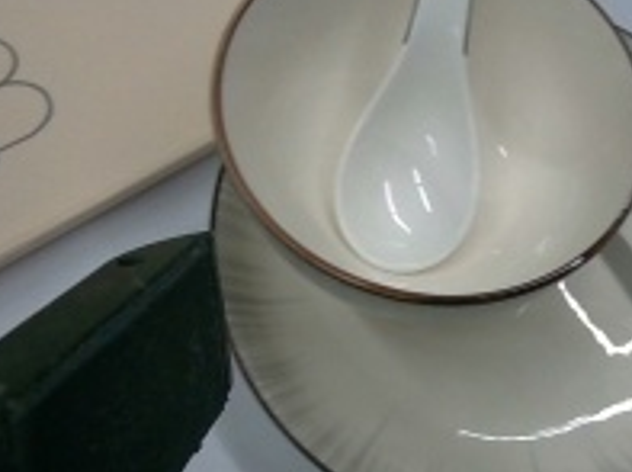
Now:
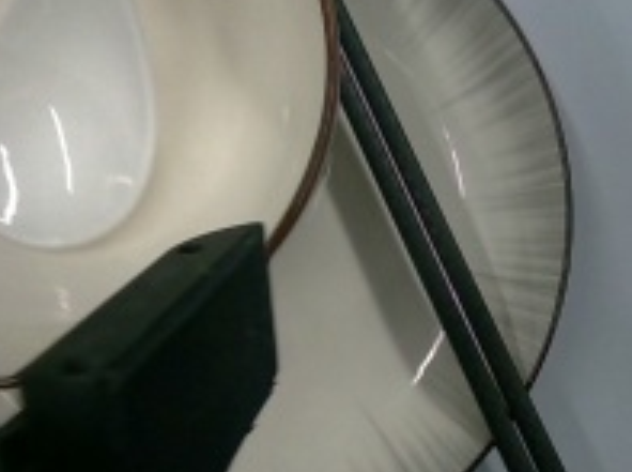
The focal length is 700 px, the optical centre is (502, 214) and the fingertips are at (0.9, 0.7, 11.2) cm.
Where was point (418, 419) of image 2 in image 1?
out of view
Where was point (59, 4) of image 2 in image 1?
[416, 92]
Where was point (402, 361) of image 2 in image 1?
out of view
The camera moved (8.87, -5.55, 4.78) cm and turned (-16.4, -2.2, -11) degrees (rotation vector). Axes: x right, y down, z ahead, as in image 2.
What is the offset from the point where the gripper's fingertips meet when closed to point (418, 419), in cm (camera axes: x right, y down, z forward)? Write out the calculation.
Same point in image 1: out of view, so can't triangulate
Depth by eye ≈ 18.7 cm
Right of the camera = (x − centre x) × depth / focal length = (418 − 502) × 18.7 / 700 = -2.2 cm
Down from the camera = (y − centre y) × depth / focal length = (419 − 214) × 18.7 / 700 = 5.5 cm
From the fingertips = (right, down, depth) − fingertips = (-2.2, 5.5, 18.7) − (0.9, 0.7, 11.2) = (-3.1, 4.8, 7.5) cm
Would closing now pinch that exact spot? no
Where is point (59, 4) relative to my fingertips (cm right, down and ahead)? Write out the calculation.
Same point in image 1: (416, 92)
Lens distortion: small
With the camera's turn undone = (416, 92) rotated by (16.4, 2.2, 11) degrees = (484, -143)
Disparity in x = 484 − 59 = 425 px
Pixels from centre = 484 − 502 = -18 px
Depth = (focal length × move right − pixels from centre × move ahead) / disparity = (700 × 8.87 − (-18) × 4.78) / 425 = (6209 − (-86.04)) / 425 = 6295.04 / 425 = 14.8 cm
Right of the camera = (x − centre x) × depth / focal length = (59 − 502) × 14.8 / 700 = -9.4 cm
Down from the camera = (y − centre y) × depth / focal length = (4 − 214) × 14.8 / 700 = -4.4 cm
From the fingertips = (right, down, depth) − fingertips = (-9.4, -4.4, 14.8) − (0.9, 0.7, 11.2) = (-10.3, -5.1, 3.6) cm
Would closing now pinch that exact spot? no
